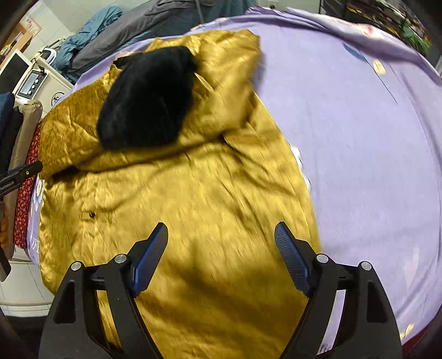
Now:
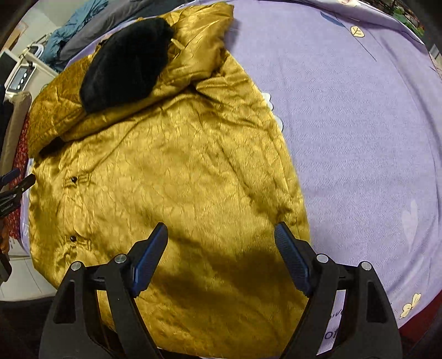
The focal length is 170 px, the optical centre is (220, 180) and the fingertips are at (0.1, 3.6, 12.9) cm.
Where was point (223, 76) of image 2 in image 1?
[254, 127]
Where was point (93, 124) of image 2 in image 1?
[111, 162]
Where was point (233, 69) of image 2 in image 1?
[264, 120]
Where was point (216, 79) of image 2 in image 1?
[246, 131]
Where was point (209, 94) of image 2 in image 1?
[239, 148]
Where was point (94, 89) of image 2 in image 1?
[113, 128]
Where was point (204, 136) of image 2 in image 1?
[236, 198]
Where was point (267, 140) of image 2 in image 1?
[297, 206]
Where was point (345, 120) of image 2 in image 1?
[366, 178]
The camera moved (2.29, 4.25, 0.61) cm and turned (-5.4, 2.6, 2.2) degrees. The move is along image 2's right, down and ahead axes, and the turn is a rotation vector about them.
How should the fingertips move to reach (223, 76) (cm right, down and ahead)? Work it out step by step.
Same point in image 1: (254, 127)
Lens distortion: too large to triangulate
Estimated depth ~ 16.8 cm
Right of the camera ~ 0.4 cm
Down from the camera ~ -11.9 cm
Offset = (right, down, depth) - fingertips = (0.4, -11.9, 16.8) - (0.1, 3.6, 12.9) = (0.3, -15.5, 3.9) cm
Between the fingers? no
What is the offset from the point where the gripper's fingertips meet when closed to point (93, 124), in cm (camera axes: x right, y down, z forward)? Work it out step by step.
Same point in image 1: (111, 162)
Lens distortion: too large to triangulate
Estimated depth ~ 18.8 cm
Right of the camera ~ -18.6 cm
Down from the camera ~ -8.2 cm
Offset = (right, down, depth) - fingertips = (-18.6, -8.2, 18.8) - (0.1, 3.6, 12.9) = (-18.7, -11.8, 5.9) cm
Between the fingers? no
